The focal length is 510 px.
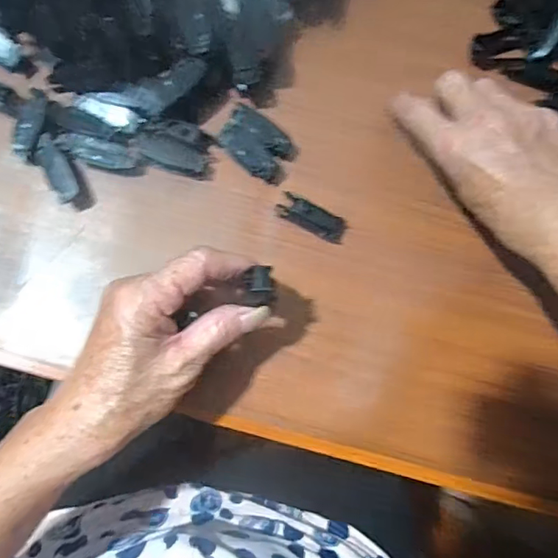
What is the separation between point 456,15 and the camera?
401mm

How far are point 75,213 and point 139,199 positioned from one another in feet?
0.143

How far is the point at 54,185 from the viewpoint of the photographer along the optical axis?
330 millimetres

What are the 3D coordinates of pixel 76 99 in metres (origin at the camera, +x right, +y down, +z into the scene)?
(-0.139, -0.123, 0.334)

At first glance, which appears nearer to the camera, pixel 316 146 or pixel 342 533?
pixel 316 146

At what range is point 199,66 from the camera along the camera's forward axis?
1.068 ft

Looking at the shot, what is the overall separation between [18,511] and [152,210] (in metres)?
0.195

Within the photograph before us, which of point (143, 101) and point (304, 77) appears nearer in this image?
point (143, 101)

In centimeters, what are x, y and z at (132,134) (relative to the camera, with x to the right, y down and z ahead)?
(-10.1, -10.0, 33.9)

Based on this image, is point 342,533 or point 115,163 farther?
point 342,533

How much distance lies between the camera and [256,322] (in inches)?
10.88

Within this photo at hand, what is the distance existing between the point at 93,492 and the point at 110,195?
316 mm

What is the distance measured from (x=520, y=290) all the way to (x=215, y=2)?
0.295m

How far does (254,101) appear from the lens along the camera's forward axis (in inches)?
14.58

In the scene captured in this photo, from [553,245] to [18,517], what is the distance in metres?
0.312

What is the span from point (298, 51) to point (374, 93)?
66 mm

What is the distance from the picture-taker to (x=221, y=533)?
1.241ft

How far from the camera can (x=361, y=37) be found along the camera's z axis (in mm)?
393

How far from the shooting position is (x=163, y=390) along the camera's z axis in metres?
0.254

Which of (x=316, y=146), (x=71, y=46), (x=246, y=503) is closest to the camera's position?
(x=71, y=46)

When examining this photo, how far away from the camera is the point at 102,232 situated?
0.343 m

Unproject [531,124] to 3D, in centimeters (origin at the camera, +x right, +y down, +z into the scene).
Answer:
(15.3, -9.4, 30.9)

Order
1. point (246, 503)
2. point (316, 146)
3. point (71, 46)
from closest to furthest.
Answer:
point (71, 46)
point (316, 146)
point (246, 503)
